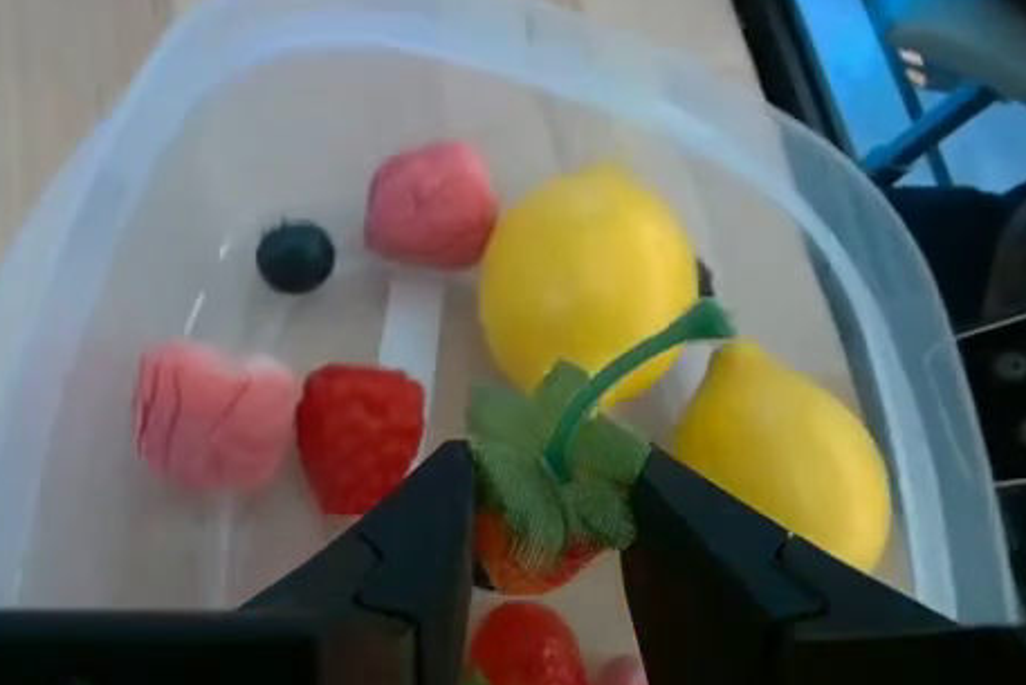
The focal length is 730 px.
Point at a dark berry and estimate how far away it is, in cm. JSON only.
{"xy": [297, 259], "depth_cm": 14.6}
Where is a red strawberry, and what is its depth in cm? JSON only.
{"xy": [526, 558], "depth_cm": 9.2}
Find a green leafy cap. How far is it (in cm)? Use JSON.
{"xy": [553, 468], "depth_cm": 9.6}
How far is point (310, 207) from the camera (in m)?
0.170
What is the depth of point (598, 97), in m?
0.219
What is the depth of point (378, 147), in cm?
18.4
